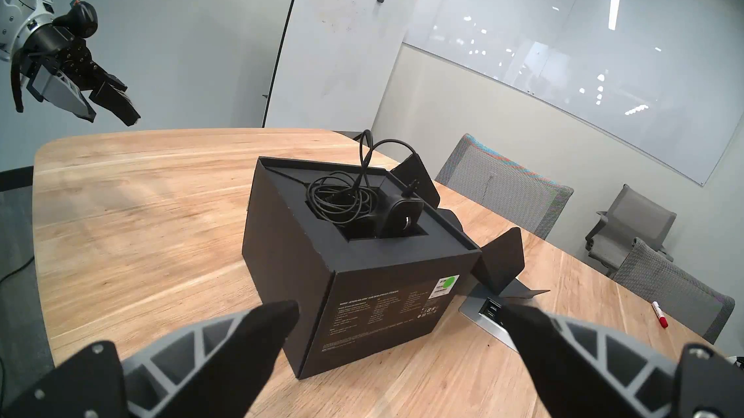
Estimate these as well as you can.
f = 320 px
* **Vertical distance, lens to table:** 319 mm
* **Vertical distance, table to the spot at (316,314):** 97 mm
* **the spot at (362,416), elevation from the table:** 0 mm
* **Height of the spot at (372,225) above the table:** 146 mm
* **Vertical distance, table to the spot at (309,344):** 57 mm
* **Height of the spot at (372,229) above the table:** 143 mm
